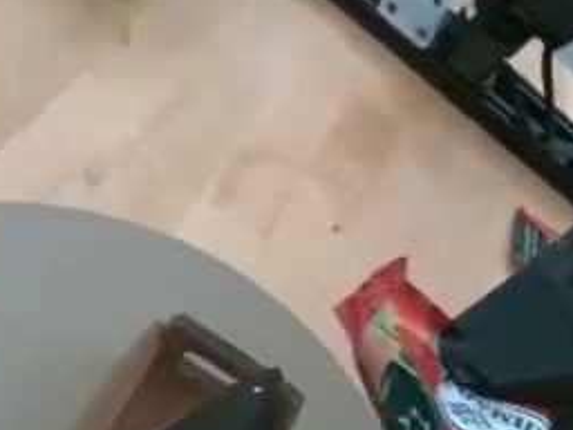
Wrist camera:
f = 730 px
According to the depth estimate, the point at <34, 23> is 42.8cm from the camera.
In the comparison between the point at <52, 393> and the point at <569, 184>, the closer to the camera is the point at <52, 393>.
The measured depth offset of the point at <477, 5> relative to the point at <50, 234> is 17.8cm.
